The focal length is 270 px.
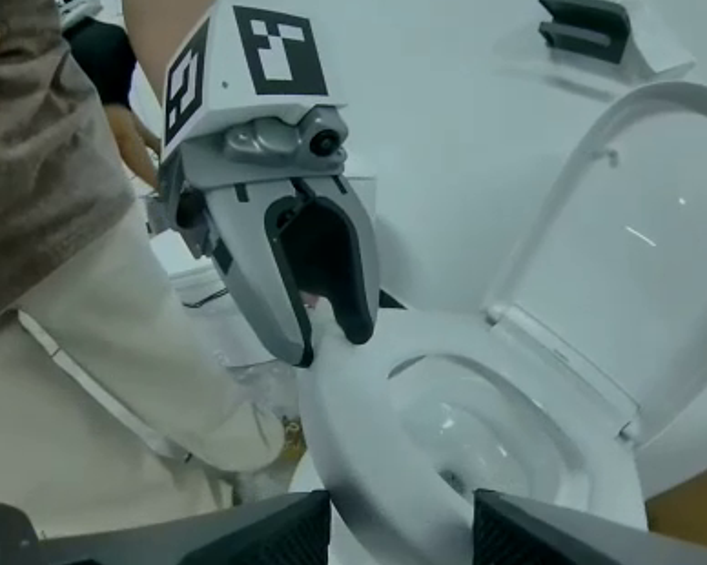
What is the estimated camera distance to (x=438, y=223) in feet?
2.822

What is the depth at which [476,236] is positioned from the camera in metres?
0.754

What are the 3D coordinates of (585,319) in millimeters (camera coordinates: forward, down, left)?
(374, 46, -400)

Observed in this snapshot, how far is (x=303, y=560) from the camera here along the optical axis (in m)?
0.059

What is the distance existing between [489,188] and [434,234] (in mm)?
237

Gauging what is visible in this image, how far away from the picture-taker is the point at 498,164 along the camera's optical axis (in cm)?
65.5

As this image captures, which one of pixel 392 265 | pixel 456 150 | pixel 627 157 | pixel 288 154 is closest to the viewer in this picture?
pixel 288 154

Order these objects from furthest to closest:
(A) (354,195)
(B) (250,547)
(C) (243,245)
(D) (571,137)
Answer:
1. (D) (571,137)
2. (A) (354,195)
3. (C) (243,245)
4. (B) (250,547)

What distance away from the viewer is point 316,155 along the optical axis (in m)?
0.170

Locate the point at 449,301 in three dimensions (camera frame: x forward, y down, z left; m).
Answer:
(0.889, 0.057, -0.320)

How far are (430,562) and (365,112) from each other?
1.209 metres

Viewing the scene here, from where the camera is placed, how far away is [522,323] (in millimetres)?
453

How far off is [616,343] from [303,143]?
52.2 centimetres

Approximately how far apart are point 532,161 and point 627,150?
0.950 feet

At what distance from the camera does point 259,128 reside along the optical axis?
5.82 inches

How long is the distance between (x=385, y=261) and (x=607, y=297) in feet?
2.726

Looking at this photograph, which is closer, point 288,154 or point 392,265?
point 288,154

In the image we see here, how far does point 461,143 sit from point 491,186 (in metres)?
0.155

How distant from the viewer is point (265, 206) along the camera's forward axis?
0.152 meters

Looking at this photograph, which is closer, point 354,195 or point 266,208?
point 266,208

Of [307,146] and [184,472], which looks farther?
[184,472]

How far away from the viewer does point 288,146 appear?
156 millimetres

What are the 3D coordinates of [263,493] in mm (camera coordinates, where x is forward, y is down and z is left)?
(607, 553, 272)
